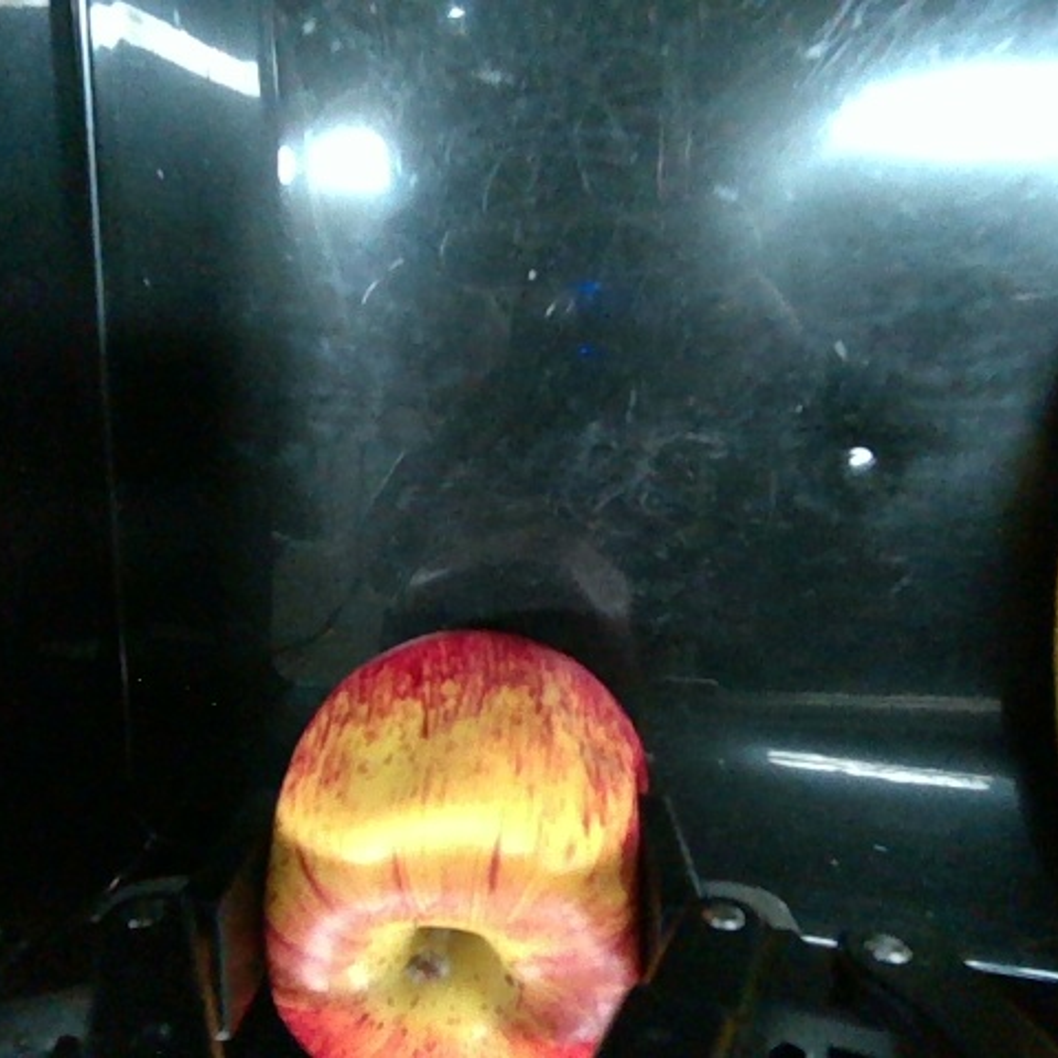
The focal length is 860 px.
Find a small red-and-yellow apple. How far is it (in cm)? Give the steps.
Location: (457, 847)
Opposite edges: (274, 844), (640, 844)
Span in the image = 640 − 274 = 366 px
Physical span ≈ 5.7 cm
Distance from the camera = focal length × physical span ÷ span in the image = 860 × 5.7 ÷ 366 = 13.4 cm
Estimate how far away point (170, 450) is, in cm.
17.6
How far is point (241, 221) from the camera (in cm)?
15.9
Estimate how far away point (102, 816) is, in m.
0.196
